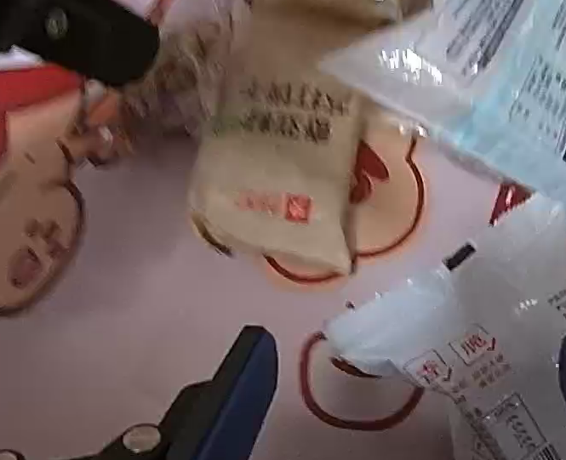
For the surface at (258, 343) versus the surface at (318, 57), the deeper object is the surface at (318, 57).
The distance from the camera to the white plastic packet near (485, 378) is five inches.
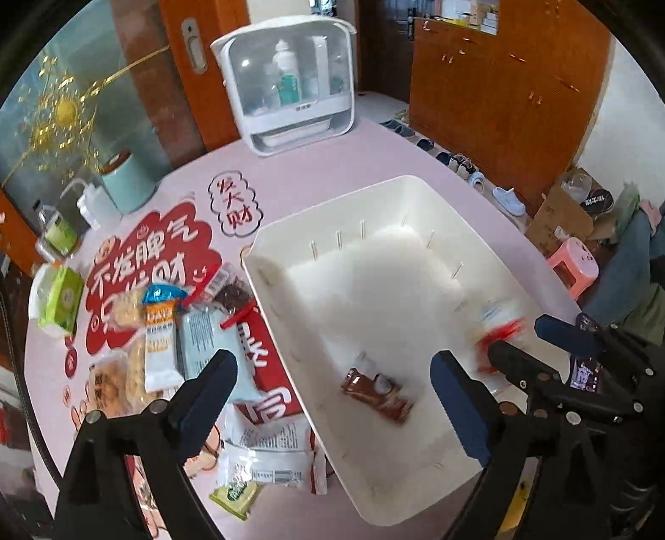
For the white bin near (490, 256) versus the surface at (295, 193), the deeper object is the surface at (295, 193).
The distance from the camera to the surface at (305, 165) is nineteen inches.
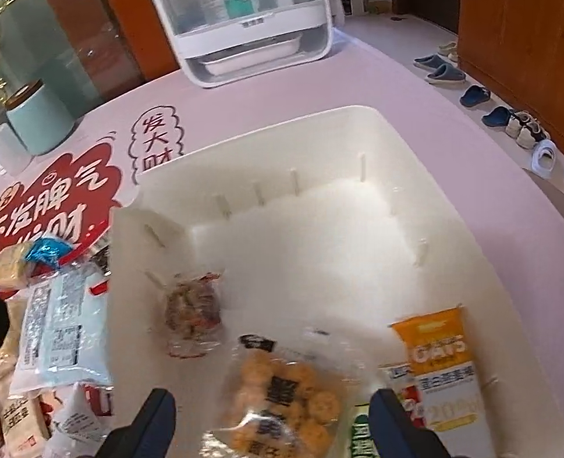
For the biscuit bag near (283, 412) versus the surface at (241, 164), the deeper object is the surface at (241, 164).
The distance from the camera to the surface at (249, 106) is twenty inches.
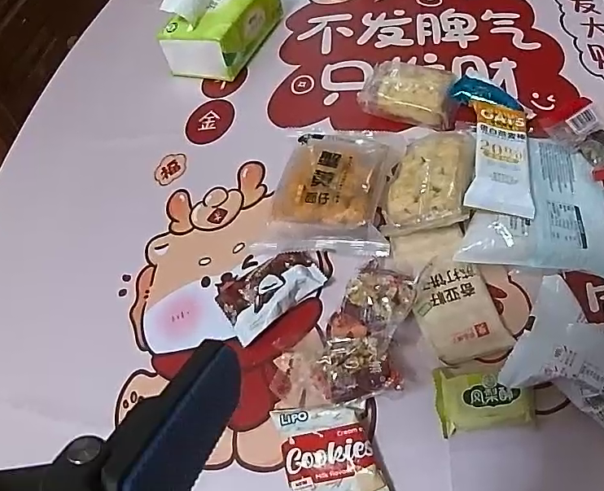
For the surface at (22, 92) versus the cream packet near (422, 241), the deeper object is the surface at (22, 92).
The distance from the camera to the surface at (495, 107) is fifteen inches.
